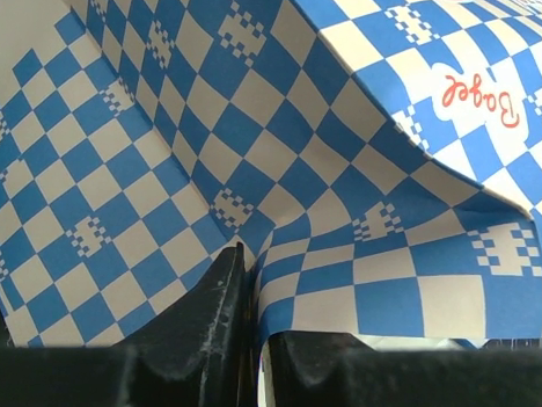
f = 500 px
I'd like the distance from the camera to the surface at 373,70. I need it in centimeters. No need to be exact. 11cm
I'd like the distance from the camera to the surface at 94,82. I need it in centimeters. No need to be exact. 17cm
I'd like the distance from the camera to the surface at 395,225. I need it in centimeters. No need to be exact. 12cm
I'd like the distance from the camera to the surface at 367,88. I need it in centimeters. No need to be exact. 11cm
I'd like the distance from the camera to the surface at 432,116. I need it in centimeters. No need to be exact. 11cm
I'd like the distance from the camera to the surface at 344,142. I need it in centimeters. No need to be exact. 12cm
